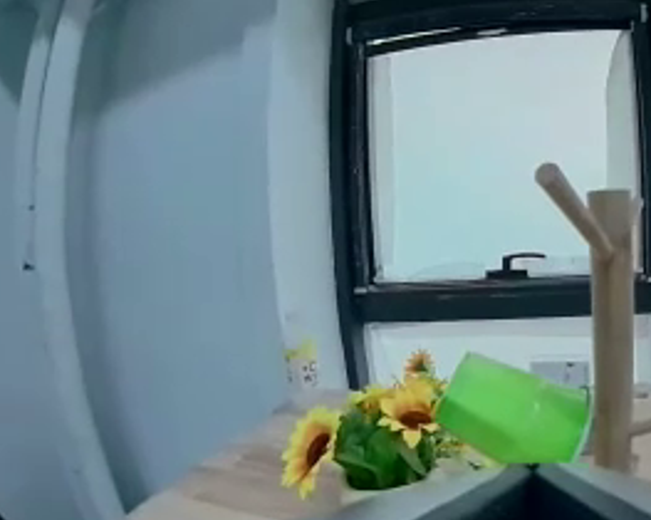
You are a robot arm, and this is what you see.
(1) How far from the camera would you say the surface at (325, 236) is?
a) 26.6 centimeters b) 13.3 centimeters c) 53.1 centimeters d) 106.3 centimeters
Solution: d) 106.3 centimeters
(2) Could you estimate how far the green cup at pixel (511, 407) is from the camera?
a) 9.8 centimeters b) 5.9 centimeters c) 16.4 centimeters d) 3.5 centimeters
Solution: c) 16.4 centimeters
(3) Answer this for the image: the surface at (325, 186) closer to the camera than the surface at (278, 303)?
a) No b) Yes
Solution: a) No
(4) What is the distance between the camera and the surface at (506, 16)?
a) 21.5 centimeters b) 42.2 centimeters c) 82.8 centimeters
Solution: c) 82.8 centimeters
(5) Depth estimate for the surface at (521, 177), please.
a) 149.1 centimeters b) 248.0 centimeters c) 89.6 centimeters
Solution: c) 89.6 centimeters
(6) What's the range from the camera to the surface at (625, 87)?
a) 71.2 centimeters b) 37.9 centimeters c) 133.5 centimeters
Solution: a) 71.2 centimeters
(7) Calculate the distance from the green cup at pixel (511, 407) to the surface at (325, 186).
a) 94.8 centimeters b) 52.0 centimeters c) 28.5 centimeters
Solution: a) 94.8 centimeters
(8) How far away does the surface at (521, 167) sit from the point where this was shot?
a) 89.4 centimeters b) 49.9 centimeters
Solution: a) 89.4 centimeters
